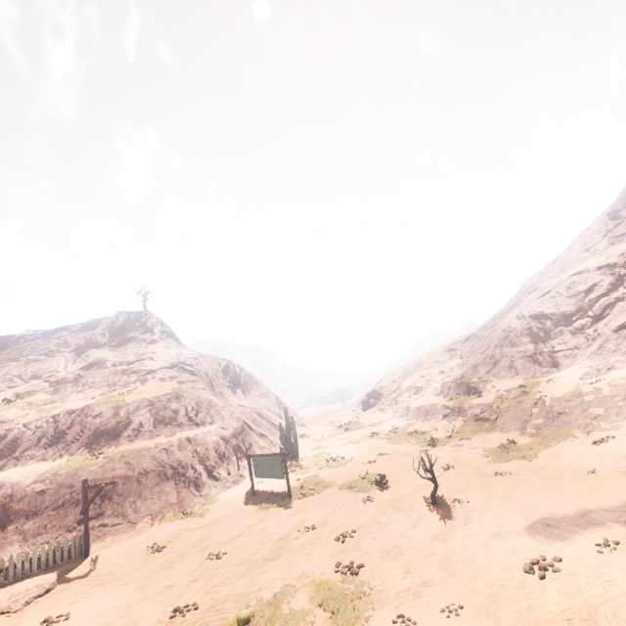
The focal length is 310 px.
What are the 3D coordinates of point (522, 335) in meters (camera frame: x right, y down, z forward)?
(18.48, 2.02, 27.56)

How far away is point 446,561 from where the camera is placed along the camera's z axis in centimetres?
823

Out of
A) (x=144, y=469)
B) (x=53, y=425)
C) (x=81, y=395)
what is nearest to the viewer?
(x=144, y=469)

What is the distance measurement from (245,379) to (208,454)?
24055 millimetres

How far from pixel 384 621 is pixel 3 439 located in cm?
2625

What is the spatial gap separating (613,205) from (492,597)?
144ft

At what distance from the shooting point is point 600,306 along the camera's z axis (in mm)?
22484

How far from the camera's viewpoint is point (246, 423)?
25391 millimetres

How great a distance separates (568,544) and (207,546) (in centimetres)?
1178

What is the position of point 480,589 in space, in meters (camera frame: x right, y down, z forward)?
(3.75, 6.17, 6.99)

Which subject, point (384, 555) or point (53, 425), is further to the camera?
point (53, 425)

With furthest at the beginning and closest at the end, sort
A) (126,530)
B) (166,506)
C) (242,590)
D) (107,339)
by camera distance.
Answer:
(107,339) > (166,506) > (126,530) > (242,590)

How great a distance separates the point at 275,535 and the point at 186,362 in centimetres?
2737

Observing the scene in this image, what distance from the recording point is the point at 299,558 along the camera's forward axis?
9961 millimetres

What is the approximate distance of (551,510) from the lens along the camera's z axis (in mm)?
9391

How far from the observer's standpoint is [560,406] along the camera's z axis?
16.9m

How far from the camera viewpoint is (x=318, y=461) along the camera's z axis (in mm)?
22438

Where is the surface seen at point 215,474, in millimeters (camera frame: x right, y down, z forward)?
(-6170, 10263, 19844)

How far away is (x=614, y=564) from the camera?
6.64m

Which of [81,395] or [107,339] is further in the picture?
[107,339]

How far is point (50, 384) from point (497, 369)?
40.9 metres

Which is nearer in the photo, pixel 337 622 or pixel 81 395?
pixel 337 622

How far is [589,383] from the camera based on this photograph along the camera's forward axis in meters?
16.8
